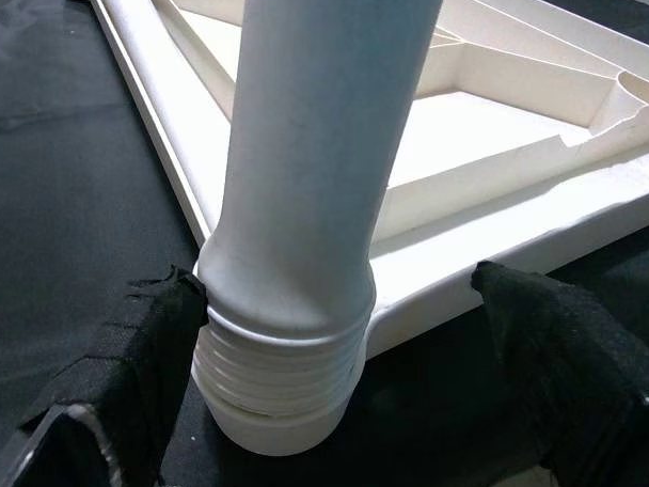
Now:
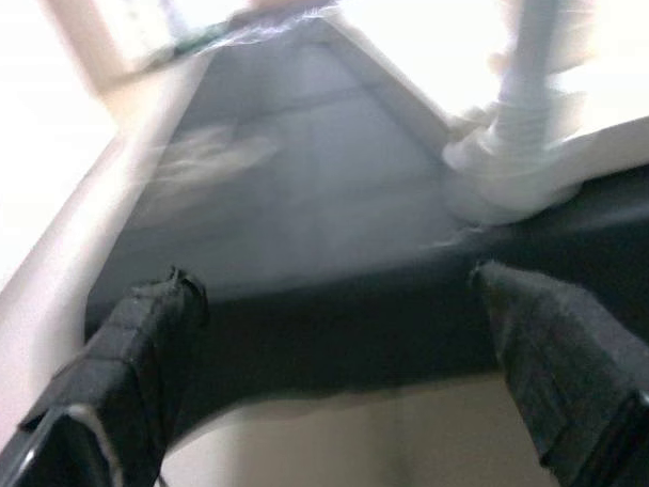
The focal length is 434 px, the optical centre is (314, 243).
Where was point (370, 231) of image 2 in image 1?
hidden
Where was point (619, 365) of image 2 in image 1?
on the gripper
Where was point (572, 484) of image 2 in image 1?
on the gripper
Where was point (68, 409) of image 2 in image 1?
on the gripper
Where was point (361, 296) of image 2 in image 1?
out of view
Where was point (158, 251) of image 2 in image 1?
out of view
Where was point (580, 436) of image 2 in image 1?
on the gripper
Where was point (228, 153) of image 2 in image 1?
out of view
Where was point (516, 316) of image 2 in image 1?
on the gripper
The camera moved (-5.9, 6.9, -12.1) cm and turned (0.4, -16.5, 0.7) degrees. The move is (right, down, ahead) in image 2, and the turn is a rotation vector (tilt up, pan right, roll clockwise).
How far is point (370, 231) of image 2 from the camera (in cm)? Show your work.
In image 1: hidden, so can't triangulate
Depth ≈ 25.7 cm
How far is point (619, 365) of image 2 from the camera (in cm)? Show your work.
In image 1: it moves with the camera, so can't triangulate
Depth ≈ 6.1 cm
